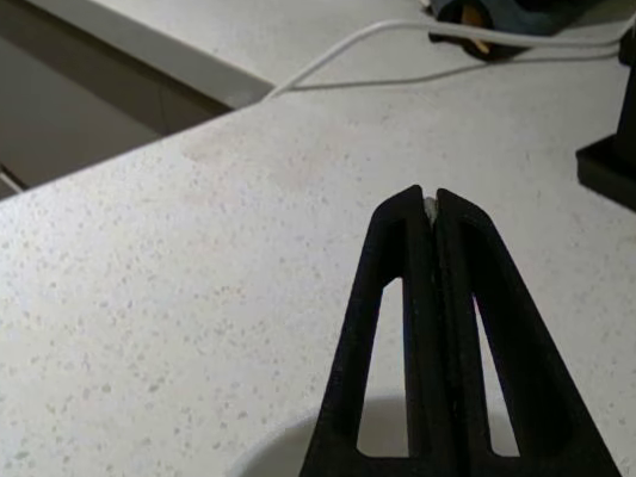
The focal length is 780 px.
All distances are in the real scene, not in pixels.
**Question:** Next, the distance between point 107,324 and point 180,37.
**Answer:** roughly 358 millimetres

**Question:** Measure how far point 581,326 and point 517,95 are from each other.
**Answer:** roughly 238 millimetres

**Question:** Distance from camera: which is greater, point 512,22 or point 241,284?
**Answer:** point 512,22

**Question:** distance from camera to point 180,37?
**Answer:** roughly 652 millimetres

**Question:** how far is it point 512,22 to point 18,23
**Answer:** roughly 618 millimetres

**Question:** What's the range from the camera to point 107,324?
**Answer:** roughly 358 millimetres

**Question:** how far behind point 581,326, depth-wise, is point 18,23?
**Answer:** roughly 603 millimetres

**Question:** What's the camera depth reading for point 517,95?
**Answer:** roughly 538 millimetres

